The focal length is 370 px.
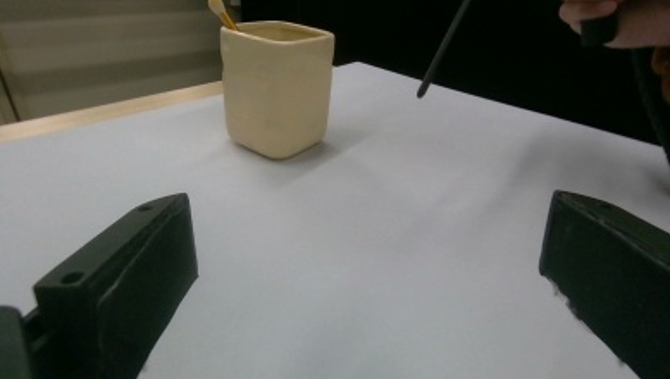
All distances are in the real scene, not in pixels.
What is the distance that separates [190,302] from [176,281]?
0.147m

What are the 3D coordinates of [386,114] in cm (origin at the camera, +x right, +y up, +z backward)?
(6.7, 9.8, -48.4)

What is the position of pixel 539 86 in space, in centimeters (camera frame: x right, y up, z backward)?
(43.2, 21.7, -78.4)

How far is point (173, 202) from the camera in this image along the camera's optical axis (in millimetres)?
79

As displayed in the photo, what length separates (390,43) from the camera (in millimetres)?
1088

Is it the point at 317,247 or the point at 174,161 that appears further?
the point at 174,161

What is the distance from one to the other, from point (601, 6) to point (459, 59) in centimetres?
64.2

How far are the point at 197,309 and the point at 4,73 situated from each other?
140.3cm

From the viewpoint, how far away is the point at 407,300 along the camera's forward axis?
22.6 cm

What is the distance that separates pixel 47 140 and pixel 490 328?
40.3 centimetres

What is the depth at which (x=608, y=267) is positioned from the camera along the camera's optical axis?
7.4cm

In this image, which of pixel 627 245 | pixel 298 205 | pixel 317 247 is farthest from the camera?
pixel 298 205

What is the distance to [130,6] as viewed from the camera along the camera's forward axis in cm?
133.6

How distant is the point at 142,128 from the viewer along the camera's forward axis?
1.261 ft

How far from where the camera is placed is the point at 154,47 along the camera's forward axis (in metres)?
1.463

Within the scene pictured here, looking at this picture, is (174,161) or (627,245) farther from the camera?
(174,161)

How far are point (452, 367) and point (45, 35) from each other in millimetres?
1527

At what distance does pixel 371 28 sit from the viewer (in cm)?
113.2

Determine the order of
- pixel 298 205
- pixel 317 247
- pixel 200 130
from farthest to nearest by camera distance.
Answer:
pixel 200 130
pixel 298 205
pixel 317 247

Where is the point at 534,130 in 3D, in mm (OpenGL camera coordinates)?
(260, 78, -486)

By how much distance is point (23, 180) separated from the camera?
0.288 m

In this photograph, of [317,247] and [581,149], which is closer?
[317,247]

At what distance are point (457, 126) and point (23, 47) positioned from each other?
4.521 feet
